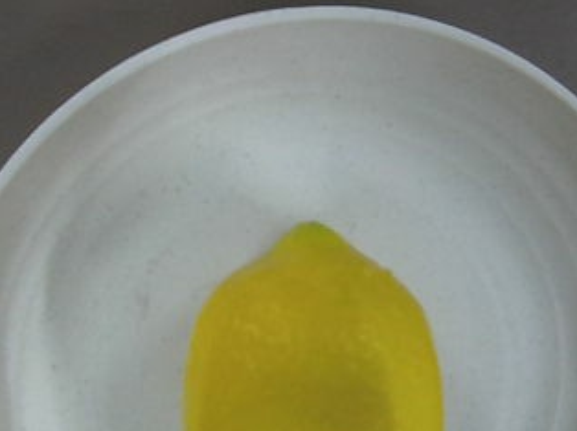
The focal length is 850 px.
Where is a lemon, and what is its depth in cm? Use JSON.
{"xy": [311, 384], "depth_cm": 17.9}
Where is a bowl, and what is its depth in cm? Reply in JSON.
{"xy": [394, 127], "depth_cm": 22.8}
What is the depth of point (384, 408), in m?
0.178
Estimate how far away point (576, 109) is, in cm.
21.3
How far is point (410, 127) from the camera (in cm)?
22.8
